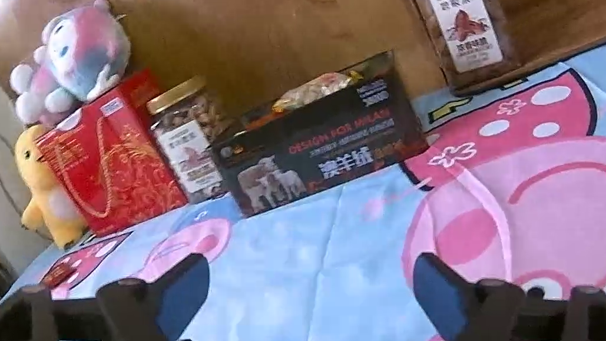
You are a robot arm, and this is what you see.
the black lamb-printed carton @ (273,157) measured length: 7.6 inches
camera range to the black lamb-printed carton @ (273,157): 16.1 inches
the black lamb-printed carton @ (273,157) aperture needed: 3.1 inches
